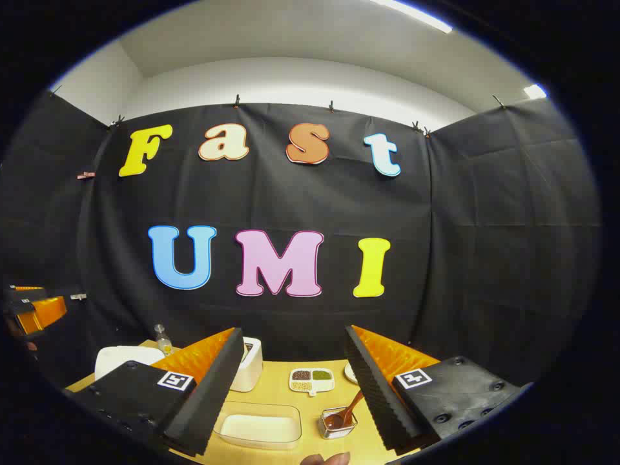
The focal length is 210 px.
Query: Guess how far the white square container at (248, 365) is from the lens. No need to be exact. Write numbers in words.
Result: Forty-eight centimetres
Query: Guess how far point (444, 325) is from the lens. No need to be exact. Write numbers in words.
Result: Seventy-four centimetres
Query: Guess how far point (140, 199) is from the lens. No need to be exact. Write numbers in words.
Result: Sixty-eight centimetres
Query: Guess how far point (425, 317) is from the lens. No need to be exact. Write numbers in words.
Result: Eighty-seven centimetres
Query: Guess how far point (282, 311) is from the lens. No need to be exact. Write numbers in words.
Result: Eighty-two centimetres
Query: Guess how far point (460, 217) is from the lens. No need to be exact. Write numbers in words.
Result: Eighty centimetres
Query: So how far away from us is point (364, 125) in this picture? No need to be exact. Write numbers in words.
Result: Ninety-five centimetres
